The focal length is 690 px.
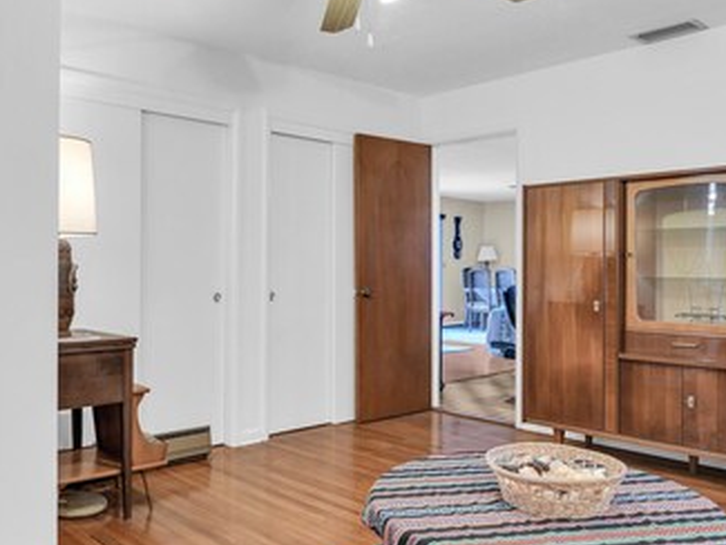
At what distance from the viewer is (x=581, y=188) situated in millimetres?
4025

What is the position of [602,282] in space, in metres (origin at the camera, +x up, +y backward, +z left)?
(-0.05, -3.92, -1.31)

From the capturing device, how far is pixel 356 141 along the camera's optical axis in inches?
190

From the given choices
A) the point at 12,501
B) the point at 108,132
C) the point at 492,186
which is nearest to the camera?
the point at 12,501

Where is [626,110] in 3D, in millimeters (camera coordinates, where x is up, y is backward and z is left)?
(977, -4252, -1575)

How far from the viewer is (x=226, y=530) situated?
9.29 feet

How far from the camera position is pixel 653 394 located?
375cm

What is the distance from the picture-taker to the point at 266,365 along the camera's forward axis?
438cm

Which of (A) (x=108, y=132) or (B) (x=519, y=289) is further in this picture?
(B) (x=519, y=289)

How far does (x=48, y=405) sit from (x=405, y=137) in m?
3.59

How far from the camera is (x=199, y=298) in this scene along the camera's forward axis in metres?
4.12

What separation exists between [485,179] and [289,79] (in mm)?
5858

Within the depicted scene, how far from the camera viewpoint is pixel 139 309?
3811 millimetres

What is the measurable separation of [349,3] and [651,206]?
2.25 m

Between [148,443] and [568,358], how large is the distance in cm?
237

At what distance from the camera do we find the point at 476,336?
11.1m

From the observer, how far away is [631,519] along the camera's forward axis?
1.75 m

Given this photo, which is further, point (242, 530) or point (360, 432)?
point (360, 432)

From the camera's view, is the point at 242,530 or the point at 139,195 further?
the point at 139,195

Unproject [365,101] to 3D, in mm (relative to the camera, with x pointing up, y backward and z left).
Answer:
(1230, -4947, -6)

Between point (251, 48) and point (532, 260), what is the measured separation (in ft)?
6.99

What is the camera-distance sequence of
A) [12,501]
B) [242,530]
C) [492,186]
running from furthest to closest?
[492,186]
[242,530]
[12,501]

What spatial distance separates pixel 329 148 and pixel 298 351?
1.42 metres
